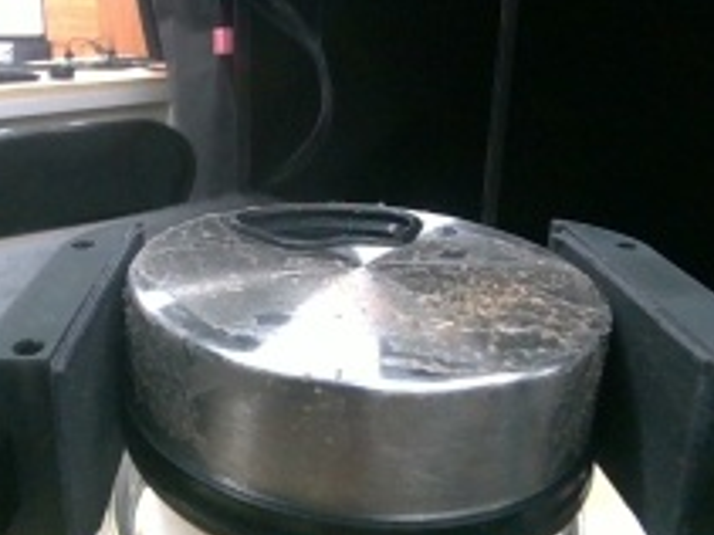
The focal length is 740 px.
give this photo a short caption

worn metal lid between gripper jaws

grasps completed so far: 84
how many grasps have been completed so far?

84 grasps have been completed so far.

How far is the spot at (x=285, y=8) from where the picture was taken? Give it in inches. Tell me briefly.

Approximately 63.1 inches.

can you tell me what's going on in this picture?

a round metal lid on a container sits between two dark gripper jaws, one on each side. behind it on the left there's a light-coloured desk with some things on it and a dark rounded shape in front. the rest of the background is mostly black.

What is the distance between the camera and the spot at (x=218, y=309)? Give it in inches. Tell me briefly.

About 3.1 inches from the camera.

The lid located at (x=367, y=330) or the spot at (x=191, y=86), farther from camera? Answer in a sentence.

I think the spot at (x=191, y=86).

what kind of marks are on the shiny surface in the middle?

it's covered in fine scratches and smudges, with a brownish speckled patch on the right.

